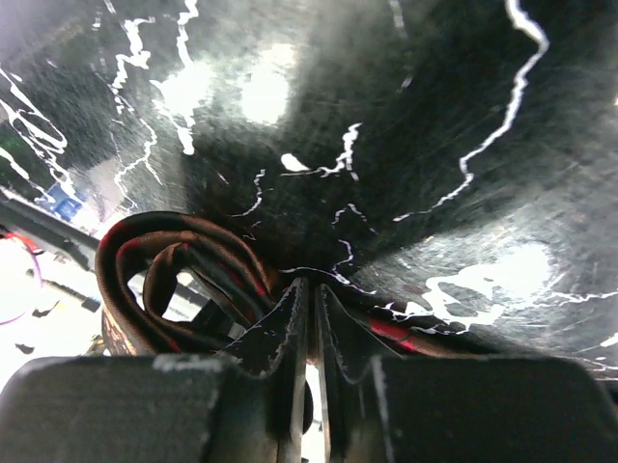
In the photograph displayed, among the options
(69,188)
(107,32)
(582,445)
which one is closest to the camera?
(582,445)

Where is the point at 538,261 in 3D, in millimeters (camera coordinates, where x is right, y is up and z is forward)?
(49, -6, 81)

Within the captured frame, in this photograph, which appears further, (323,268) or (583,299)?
(323,268)

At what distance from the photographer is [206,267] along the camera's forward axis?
150mm

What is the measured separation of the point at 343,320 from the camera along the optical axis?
9.8 centimetres

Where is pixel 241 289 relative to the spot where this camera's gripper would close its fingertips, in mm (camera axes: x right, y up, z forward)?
(-27, -2, 2)

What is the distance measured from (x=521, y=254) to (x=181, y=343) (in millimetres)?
113

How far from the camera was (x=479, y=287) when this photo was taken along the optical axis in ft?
0.330

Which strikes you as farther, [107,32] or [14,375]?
[107,32]

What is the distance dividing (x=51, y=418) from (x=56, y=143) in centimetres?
14.5

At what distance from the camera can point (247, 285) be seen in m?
0.150

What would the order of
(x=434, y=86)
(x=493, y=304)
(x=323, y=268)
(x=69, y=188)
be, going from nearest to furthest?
(x=434, y=86)
(x=493, y=304)
(x=323, y=268)
(x=69, y=188)

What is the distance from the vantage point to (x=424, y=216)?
0.280 feet

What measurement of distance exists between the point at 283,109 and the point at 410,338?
0.107 m

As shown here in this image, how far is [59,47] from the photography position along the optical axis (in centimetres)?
9.0

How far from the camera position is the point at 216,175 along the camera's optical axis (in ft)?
0.362

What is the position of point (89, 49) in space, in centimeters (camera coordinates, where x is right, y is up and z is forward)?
(-5.1, 4.3, 8.6)

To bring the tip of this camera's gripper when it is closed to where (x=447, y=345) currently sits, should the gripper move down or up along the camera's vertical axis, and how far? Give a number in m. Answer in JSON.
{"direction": "down", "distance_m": 0.023}

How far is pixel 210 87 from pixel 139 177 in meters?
0.071

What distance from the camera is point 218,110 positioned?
84 millimetres

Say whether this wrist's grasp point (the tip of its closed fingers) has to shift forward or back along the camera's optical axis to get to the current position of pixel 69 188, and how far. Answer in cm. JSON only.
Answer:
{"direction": "forward", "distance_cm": 3.7}

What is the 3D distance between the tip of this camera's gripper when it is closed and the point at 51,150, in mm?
118

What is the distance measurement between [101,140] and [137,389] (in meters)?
0.115

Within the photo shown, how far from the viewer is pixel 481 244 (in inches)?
3.33

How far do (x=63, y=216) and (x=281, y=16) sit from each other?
24.7cm

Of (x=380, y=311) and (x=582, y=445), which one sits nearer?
(x=582, y=445)

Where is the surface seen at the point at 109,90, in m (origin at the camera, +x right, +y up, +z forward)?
(-0.052, 0.037, 0.096)
